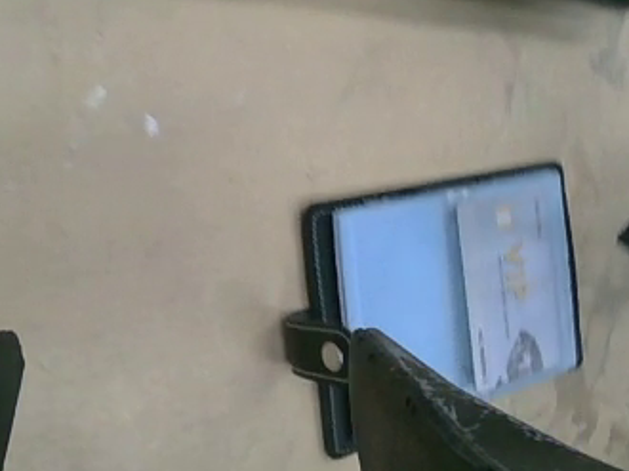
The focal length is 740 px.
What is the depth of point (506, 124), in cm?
35.1
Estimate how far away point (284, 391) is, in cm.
29.0
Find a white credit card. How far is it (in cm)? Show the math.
Position in the image: (511, 277)
Edges: (496, 194), (526, 379)
Size in the image = √((526 - 496)² + (379 - 194)²) = 187 px
Actual size ≈ 8.7 cm
Distance = focal length × actual size / size in the image = 740 × 8.7 / 187 = 34.4 cm
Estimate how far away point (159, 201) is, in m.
0.262
